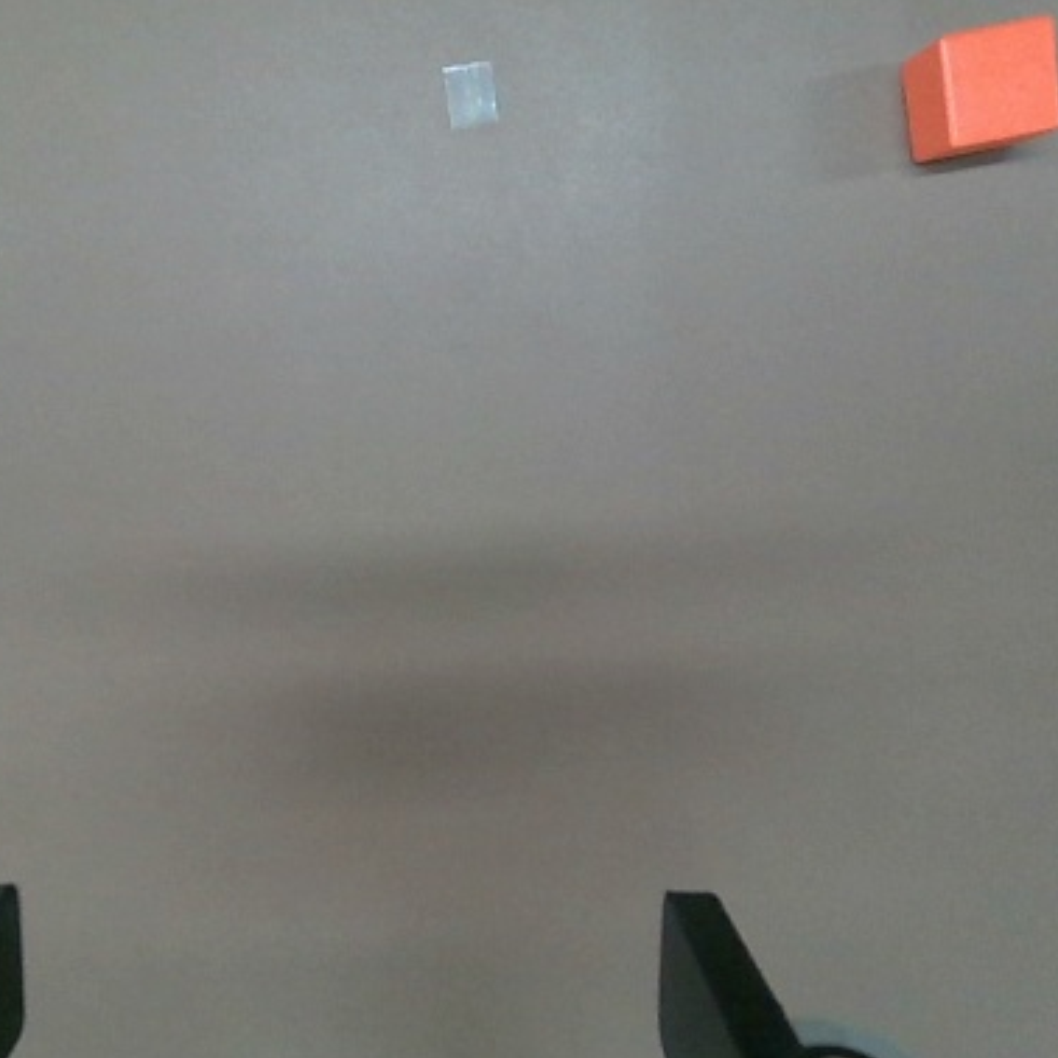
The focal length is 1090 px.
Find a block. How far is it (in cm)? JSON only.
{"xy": [981, 93], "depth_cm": 47.8}
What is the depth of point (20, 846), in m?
0.630
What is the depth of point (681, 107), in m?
0.532
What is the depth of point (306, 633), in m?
0.594
